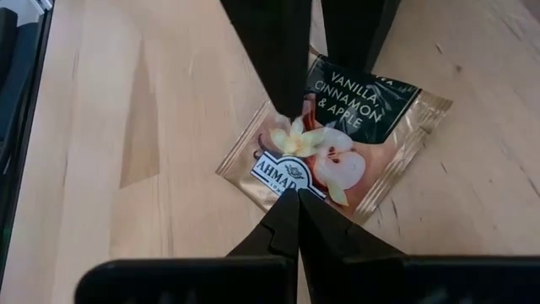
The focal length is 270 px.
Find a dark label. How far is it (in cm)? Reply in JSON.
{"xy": [364, 100], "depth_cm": 10.3}
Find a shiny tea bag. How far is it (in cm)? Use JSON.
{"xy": [338, 152], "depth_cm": 10.2}
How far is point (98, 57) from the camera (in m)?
0.168
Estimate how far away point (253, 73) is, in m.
0.124
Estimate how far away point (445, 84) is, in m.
0.094
